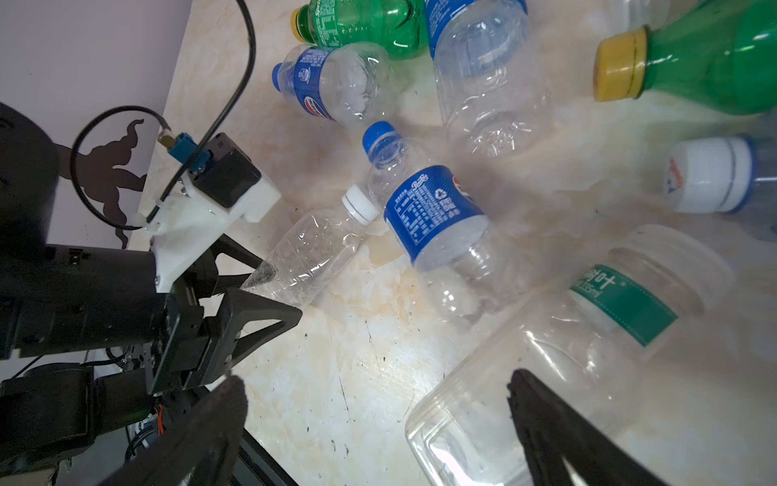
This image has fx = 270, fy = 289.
distance camera the yellow cap at pixel 621,54 -> Its depth is about 137 millimetres.
If I'm looking through this camera, how far away is the green Sprite bottle at pixel 330,22? -> That's 237 millimetres.
Report the depth value at the green label at pixel 616,294. -> The depth is 126 millimetres.
How wide does the hand have to open to take the green label at pixel 616,294? -> About 19 millimetres across.
distance from the yellow cap at pixel 621,54 to the green Sprite bottle at pixel 330,22? -> roughly 211 millimetres
